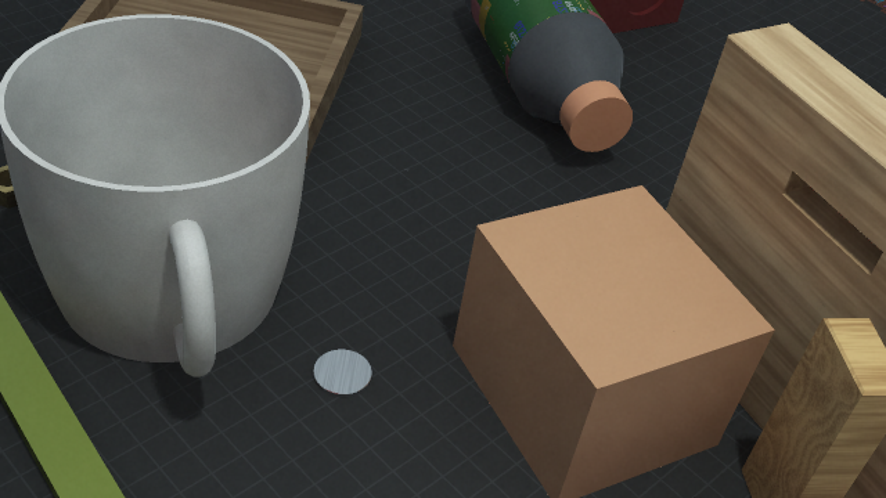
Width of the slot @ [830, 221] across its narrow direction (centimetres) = 1.0
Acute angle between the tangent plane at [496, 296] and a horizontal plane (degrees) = 90
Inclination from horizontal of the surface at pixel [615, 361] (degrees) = 0
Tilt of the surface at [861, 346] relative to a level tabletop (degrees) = 0
